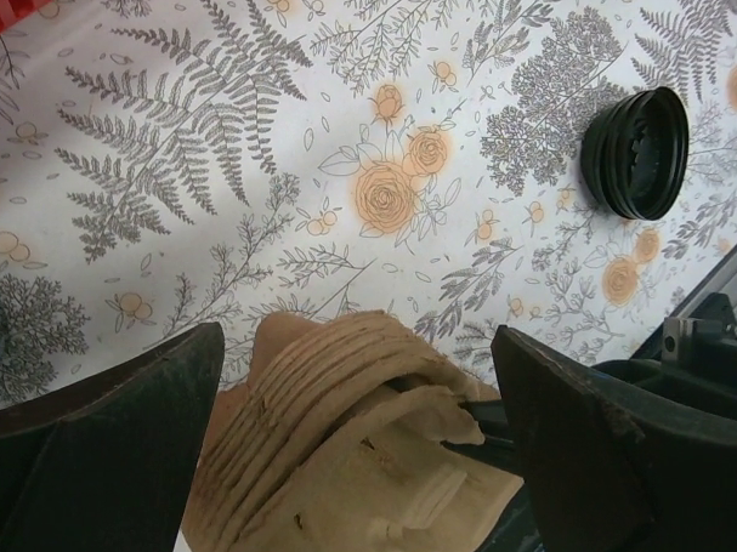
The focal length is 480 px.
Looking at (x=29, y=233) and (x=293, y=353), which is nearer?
(x=293, y=353)

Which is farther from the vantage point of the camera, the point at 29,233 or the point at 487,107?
the point at 487,107

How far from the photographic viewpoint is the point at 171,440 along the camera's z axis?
10.9cm

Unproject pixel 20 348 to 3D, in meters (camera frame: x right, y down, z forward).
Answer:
(-0.165, 0.035, 0.221)

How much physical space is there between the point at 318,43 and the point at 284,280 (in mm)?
134

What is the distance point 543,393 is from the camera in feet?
0.360

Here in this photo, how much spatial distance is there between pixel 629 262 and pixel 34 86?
1.344 ft

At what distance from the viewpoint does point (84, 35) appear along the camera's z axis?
0.219 metres

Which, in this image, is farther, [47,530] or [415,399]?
[415,399]

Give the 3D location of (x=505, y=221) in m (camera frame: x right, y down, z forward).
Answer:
(0.095, -0.038, 0.330)

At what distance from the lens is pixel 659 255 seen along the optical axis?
40.1 centimetres

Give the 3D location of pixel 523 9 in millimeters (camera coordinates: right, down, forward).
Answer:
(104, -179, 317)

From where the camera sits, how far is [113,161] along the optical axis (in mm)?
229

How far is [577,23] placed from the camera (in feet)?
1.107

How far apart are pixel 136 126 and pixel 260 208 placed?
0.072m

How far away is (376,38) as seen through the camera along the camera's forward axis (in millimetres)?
278

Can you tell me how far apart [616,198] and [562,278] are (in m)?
0.067

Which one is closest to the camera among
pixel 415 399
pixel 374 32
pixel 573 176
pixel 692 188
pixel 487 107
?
pixel 415 399

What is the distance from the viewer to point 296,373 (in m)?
0.141

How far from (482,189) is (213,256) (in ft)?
0.586

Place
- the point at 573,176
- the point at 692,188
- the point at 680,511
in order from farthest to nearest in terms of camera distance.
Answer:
the point at 692,188 > the point at 573,176 > the point at 680,511

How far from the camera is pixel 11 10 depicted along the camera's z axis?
0.183 metres

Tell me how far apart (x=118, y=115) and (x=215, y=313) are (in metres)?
0.109
